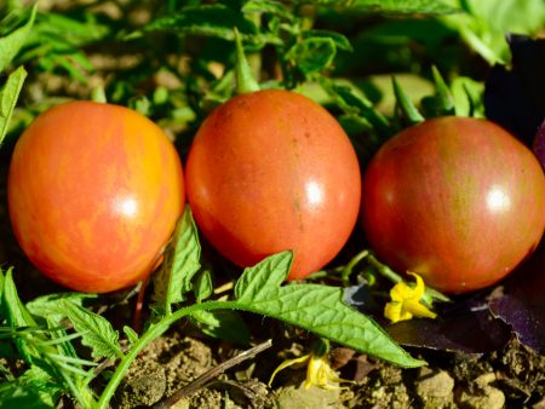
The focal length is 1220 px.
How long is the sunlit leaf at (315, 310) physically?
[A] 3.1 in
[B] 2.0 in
[B]
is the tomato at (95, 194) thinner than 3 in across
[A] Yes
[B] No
[A]
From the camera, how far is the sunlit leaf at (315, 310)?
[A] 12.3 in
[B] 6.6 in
[A]
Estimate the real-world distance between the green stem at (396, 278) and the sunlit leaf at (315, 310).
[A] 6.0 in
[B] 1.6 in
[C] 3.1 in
[B]
